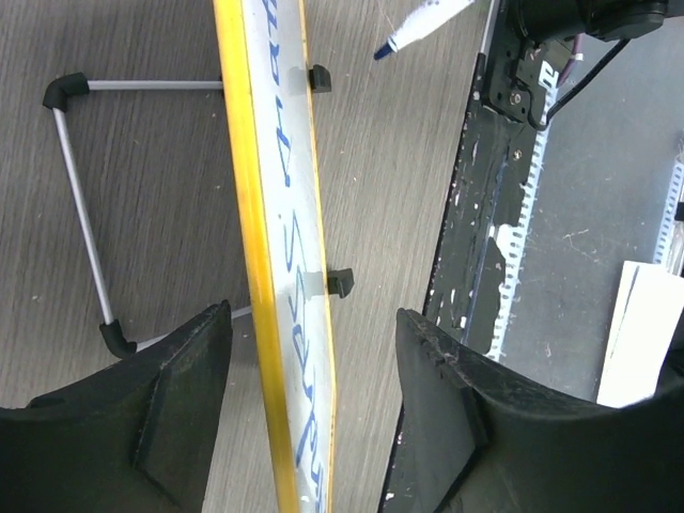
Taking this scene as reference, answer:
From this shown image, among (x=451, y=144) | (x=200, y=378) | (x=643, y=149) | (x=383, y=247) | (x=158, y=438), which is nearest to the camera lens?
(x=158, y=438)

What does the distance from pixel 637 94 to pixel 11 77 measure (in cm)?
67.2

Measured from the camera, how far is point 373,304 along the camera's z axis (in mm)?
388

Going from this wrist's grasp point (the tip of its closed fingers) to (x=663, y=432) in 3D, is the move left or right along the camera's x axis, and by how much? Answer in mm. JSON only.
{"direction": "right", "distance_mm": 36}

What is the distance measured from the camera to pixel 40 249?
239 mm

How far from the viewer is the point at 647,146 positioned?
2.093 feet

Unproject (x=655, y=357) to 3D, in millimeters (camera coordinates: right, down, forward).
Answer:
(456, 148, 689)

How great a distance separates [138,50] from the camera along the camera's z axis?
0.838ft

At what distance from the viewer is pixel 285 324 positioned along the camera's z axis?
0.423 feet

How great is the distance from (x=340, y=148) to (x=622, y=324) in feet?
1.704

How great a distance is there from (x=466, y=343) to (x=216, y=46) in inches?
13.74

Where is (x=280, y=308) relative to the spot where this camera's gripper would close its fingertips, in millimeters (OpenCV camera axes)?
(-6, -5, -27)

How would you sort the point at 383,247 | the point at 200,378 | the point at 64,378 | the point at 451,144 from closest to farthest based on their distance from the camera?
the point at 200,378, the point at 64,378, the point at 383,247, the point at 451,144

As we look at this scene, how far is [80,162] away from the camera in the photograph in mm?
246

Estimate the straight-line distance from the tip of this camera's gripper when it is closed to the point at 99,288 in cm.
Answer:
16.7

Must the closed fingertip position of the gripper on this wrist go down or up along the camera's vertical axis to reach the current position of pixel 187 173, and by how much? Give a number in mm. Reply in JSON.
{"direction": "up", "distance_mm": 70}

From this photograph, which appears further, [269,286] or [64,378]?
[64,378]

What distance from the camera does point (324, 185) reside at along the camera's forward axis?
34.3 cm

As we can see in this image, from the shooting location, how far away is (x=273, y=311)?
11.3cm

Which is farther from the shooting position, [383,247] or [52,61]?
[383,247]

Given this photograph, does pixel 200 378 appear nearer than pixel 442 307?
Yes

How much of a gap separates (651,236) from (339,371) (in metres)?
0.560

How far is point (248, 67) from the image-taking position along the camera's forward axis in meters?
0.102

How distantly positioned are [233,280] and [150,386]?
0.232 meters

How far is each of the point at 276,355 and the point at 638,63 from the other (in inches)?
26.35

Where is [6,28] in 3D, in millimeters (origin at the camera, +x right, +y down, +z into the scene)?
(-166, -113, 218)

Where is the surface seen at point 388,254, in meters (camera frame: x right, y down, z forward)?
(0.038, -0.001, 0.391)
